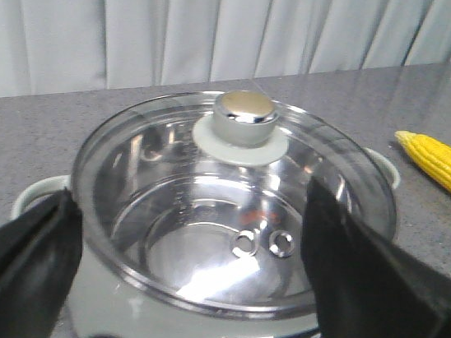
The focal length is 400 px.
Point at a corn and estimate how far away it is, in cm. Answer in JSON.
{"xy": [441, 161], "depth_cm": 53.2}
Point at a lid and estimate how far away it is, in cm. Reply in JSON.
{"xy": [197, 225], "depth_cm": 38.3}
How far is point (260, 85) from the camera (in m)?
0.760
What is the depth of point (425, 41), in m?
0.901
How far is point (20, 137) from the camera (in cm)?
54.8
